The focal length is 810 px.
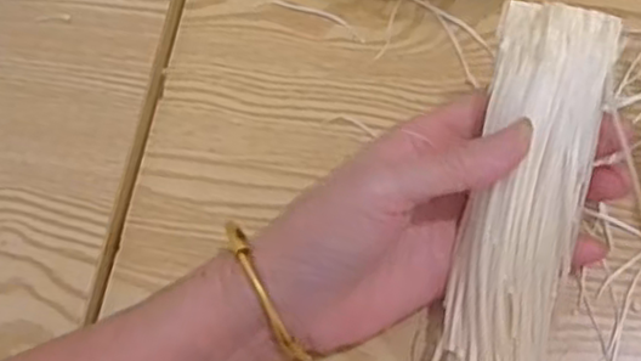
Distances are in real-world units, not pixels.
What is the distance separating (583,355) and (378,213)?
11.9cm

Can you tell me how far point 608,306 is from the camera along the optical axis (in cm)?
34.3

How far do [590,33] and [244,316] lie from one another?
0.541 feet

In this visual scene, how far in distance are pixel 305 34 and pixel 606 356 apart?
209mm

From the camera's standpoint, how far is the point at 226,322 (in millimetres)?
309

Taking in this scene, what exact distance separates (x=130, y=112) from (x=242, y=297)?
0.132 m

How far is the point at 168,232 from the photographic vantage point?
1.275 ft

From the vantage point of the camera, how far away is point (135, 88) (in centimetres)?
40.4

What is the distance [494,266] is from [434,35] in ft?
0.469

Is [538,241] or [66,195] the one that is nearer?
[538,241]

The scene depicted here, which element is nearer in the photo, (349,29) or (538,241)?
(538,241)

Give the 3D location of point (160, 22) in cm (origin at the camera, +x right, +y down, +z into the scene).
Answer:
(-8.1, -8.0, 41.5)

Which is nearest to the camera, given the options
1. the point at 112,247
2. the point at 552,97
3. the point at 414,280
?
the point at 552,97

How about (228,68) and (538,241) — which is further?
(228,68)

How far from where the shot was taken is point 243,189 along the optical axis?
0.390 m

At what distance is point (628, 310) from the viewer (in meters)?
0.342

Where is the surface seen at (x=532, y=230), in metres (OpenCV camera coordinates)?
(0.078, 0.018, 0.297)

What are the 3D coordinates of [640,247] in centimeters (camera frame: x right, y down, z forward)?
(14.0, 2.9, 34.9)

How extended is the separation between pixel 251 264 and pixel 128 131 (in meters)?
0.123

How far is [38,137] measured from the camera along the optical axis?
401mm

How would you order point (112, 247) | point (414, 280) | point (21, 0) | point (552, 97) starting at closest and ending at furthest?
point (552, 97) → point (414, 280) → point (112, 247) → point (21, 0)

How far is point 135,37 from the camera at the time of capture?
41.2 centimetres

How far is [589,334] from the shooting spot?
0.341 m
